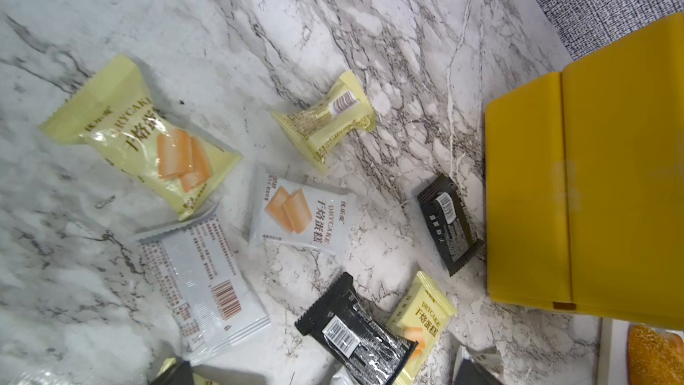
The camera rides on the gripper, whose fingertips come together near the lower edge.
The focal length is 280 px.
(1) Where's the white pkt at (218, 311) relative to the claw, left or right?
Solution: left
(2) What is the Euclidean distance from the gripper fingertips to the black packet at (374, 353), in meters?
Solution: 0.125
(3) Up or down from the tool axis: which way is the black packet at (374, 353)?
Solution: down
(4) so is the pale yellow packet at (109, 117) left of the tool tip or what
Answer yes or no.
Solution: Yes
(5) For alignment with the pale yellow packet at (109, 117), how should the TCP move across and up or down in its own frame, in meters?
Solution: left 0.105, up 0.067
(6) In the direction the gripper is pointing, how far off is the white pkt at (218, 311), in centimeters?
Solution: 6.4
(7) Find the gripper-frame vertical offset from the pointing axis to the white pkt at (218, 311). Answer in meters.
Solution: down 0.035
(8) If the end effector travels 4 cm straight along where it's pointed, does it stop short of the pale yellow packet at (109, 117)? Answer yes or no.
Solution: Yes
